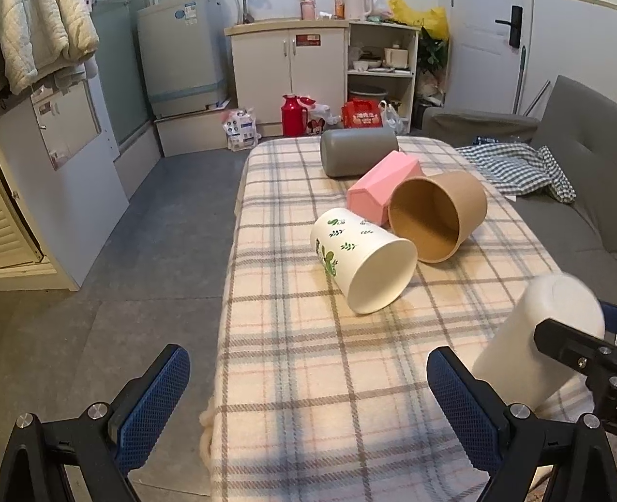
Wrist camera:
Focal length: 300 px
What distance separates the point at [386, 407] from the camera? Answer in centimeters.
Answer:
18.6 centimeters
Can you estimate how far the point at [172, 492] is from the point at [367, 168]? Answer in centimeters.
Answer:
78.0 centimeters
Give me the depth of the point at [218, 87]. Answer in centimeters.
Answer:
156.4 centimeters
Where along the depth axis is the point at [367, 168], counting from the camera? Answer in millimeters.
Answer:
398 millimeters
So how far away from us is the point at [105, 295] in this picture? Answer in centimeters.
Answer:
91.1 centimeters
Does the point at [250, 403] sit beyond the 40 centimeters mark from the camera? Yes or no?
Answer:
no
